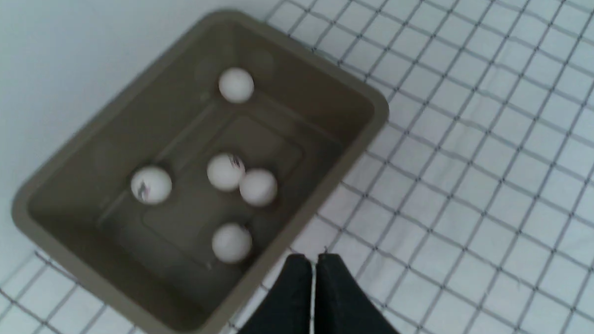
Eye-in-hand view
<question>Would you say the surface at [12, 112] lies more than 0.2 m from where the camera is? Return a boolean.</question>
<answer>true</answer>
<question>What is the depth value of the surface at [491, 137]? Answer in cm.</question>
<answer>approx. 52 cm</answer>
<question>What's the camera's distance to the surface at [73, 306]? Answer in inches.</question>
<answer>approx. 17 in</answer>
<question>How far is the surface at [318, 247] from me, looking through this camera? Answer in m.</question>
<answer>approx. 0.46 m</answer>
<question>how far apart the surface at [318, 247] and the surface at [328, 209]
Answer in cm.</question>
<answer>approx. 4 cm</answer>
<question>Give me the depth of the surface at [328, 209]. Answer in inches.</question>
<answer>approx. 19 in</answer>
